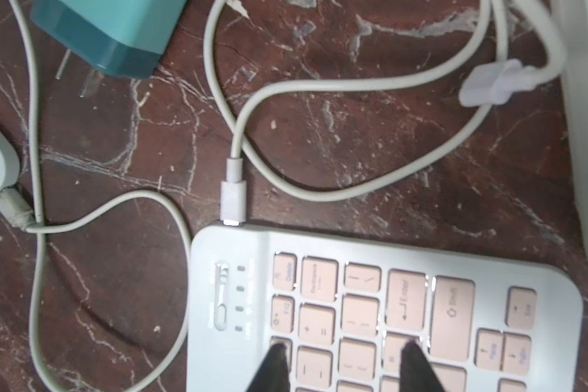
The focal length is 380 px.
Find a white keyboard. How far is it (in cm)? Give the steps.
Pixel: (337, 297)
Opposite edges: (189, 355), (575, 367)
Size in pixels = sqrt((575 - 189)^2 + (367 - 355)^2) = 386 px
True size ≈ 15.2 cm
Depth = focal length * true size / size in pixels = 380 * 15.2 / 386 = 15.0 cm
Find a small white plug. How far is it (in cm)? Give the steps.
Pixel: (481, 92)
Opposite edges: (460, 89), (535, 76)
Size in pixels = sqrt((535 - 460)^2 + (89 - 76)^2) = 76 px
True size ≈ 2.2 cm
Depth = focal length * true size / size in pixels = 380 * 2.2 / 76 = 11.0 cm
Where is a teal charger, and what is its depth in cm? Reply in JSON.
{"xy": [110, 0], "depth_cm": 13.5}
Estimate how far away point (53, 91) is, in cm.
17.3
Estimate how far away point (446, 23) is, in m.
0.139
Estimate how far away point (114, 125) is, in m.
0.168
